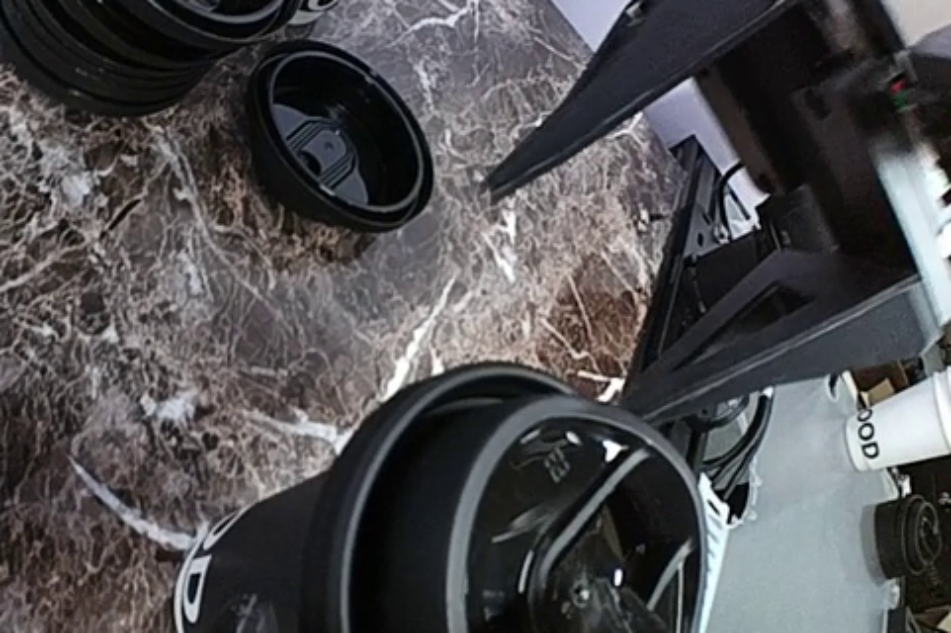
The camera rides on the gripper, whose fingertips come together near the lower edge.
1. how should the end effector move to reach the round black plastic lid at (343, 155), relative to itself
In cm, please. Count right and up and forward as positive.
(-3.4, 1.5, 21.3)
